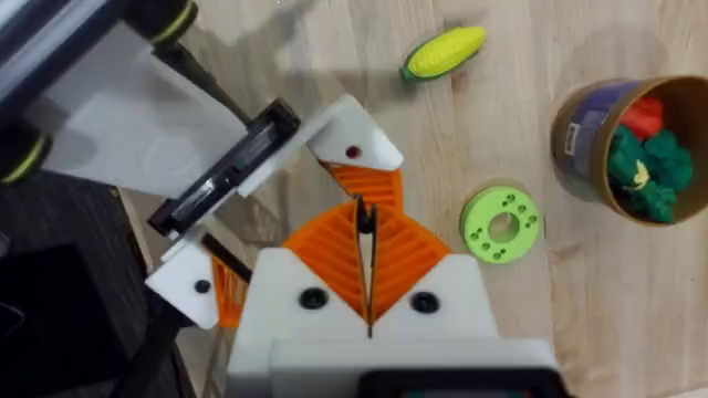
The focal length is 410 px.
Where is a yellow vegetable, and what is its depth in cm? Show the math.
Position in the image: (454, 45)
Opposite edges: (402, 77), (484, 29)
Span in pixels = √((484 - 402)² + (77 - 29)²) = 95 px
Actual span ≈ 9.2 cm
Distance from the camera = focal length · actual span / span in pixels = 410 · 9.2 / 95 = 39.7 cm
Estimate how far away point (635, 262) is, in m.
0.508
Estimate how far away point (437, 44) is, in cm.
38.6
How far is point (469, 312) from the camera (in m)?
0.135
